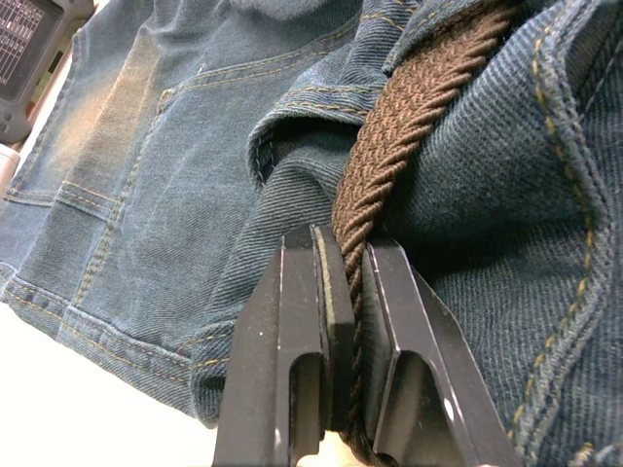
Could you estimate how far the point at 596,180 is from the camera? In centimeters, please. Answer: Along the camera's viewing axis, the point at 596,180 is 6.6 cm out.
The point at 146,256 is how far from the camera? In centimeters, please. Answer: Relative to the camera, the point at 146,256 sits at a depth of 18.9 cm.
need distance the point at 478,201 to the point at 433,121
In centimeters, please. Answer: The distance from the point at 478,201 to the point at 433,121 is 2.0 cm.
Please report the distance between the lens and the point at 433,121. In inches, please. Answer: The point at 433,121 is at a depth of 3.2 in.
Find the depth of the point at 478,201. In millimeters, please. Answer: Relative to the camera, the point at 478,201 sits at a depth of 73 mm.
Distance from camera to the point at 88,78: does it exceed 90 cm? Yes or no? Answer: No
